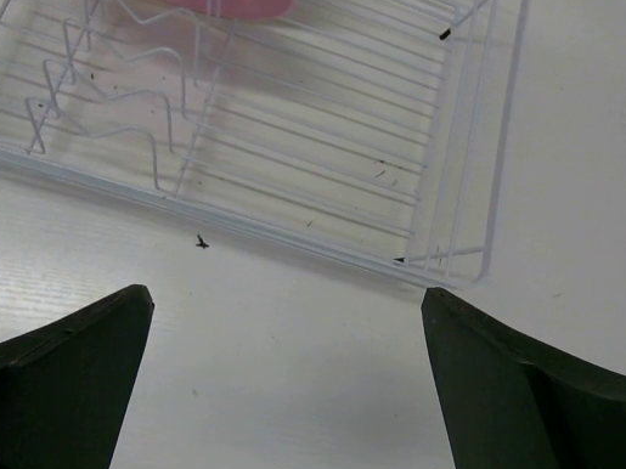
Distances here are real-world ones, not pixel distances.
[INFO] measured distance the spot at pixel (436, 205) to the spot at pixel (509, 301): 0.108 meters
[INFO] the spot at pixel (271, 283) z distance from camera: 0.385 meters
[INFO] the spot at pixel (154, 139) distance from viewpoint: 0.388 meters
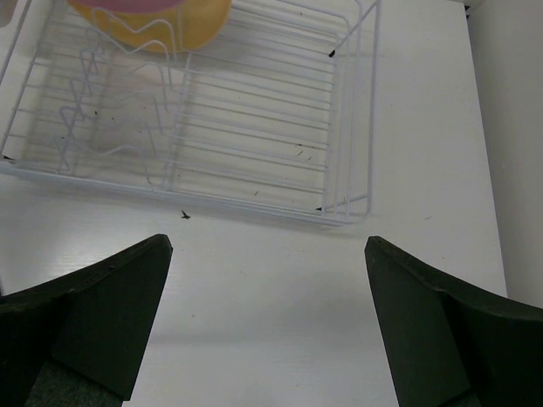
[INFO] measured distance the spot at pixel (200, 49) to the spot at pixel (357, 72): 0.222 meters
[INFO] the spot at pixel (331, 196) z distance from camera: 0.445 meters
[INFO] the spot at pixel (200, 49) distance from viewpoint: 0.455 meters
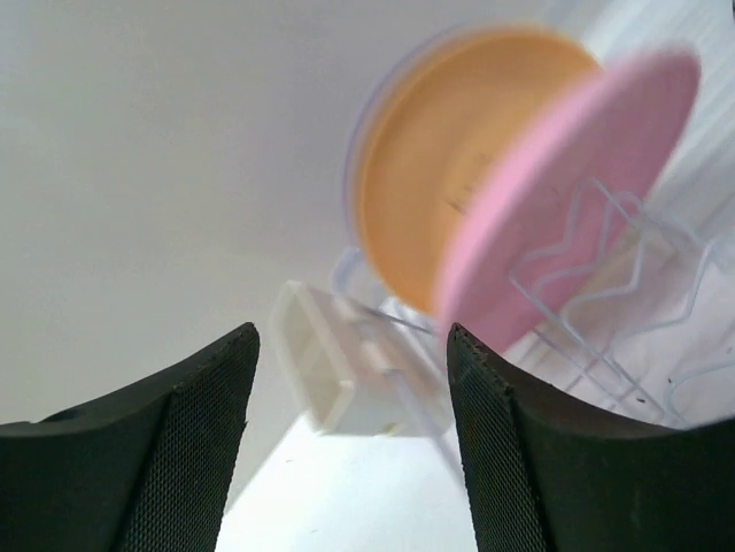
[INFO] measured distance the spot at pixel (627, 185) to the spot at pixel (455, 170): 0.112 meters
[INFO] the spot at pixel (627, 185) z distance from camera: 0.293 meters
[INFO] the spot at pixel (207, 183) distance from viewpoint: 0.365 meters
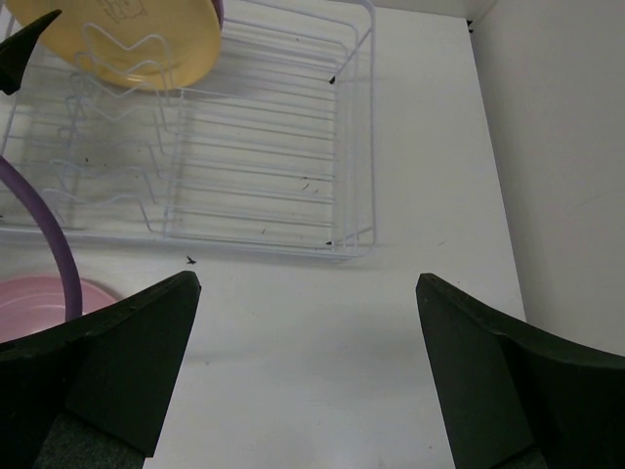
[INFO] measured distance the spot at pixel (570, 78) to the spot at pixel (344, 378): 0.468 meters
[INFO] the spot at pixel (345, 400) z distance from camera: 0.441 meters
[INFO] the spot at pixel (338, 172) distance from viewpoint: 0.505 meters
